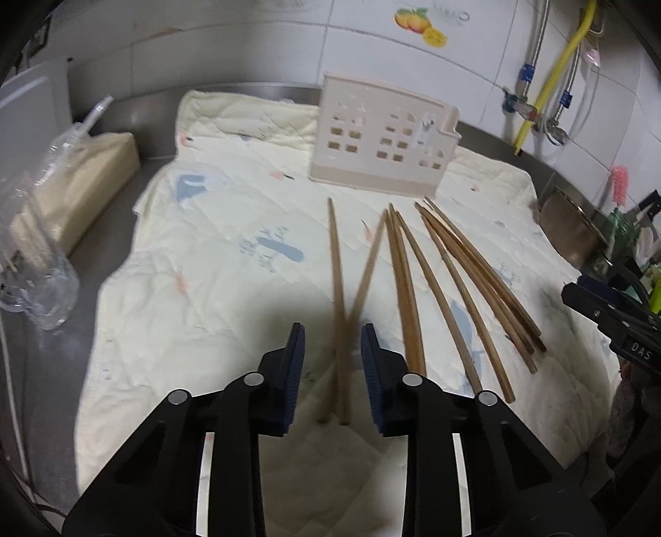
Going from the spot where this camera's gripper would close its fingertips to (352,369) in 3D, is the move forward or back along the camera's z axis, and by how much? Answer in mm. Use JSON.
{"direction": "forward", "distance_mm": 33}

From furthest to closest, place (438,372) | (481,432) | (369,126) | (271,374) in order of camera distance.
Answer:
(369,126)
(438,372)
(271,374)
(481,432)

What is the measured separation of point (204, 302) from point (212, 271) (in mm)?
31

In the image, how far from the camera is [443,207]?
0.348 m

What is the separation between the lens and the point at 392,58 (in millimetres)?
304

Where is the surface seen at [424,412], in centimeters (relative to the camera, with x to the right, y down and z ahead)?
(2.6, 4.2, 6.2)

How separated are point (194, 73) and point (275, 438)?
47.7 centimetres

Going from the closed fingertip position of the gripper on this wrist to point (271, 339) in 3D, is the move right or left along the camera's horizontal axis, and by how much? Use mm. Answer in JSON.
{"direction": "left", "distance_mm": 43}

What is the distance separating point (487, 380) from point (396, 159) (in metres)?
0.273

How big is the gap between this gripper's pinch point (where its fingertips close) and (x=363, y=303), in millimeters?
78

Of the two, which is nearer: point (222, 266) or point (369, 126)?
point (222, 266)

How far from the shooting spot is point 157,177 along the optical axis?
242 millimetres

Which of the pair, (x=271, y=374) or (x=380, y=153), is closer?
(x=271, y=374)

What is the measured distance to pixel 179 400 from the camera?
6.2cm

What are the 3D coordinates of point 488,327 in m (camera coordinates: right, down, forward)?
(0.149, 0.058, 0.206)

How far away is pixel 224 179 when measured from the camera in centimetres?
28.5

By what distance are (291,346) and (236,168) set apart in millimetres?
288

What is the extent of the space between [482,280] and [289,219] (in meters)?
0.220

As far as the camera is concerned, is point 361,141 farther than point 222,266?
Yes

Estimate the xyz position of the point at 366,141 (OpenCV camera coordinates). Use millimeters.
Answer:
(40, -154, 283)

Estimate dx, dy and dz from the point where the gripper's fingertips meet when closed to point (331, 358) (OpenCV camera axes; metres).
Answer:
(-0.001, 0.028, 0.036)

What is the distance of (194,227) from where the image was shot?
224 mm

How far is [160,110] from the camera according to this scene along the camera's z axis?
0.925 ft

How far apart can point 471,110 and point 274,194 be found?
416 millimetres

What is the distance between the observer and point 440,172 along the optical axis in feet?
1.068

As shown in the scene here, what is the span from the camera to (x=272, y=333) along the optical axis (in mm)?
171

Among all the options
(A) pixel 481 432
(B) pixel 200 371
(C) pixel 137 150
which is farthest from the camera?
(C) pixel 137 150
